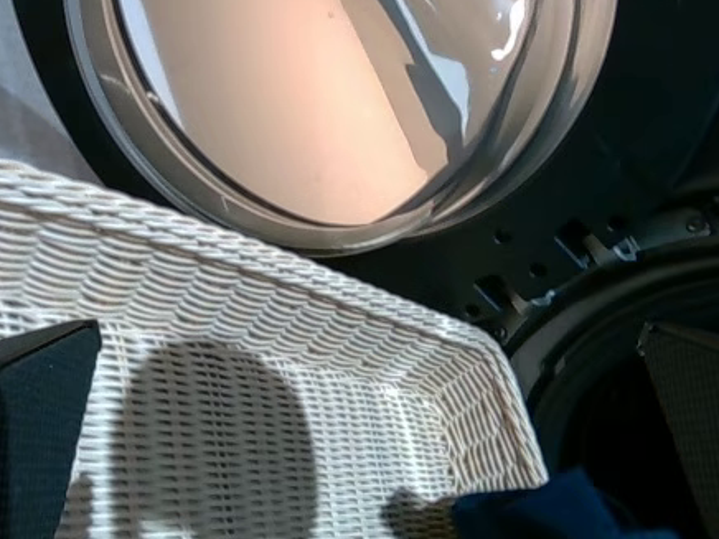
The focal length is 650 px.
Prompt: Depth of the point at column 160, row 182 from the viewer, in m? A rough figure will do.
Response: 0.35 metres

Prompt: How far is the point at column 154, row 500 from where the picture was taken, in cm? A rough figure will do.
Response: 28 centimetres

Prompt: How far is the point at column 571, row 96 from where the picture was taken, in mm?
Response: 334 millimetres

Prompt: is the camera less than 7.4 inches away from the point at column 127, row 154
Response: nope

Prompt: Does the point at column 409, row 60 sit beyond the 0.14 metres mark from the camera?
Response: yep

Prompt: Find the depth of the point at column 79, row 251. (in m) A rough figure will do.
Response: 0.25 metres

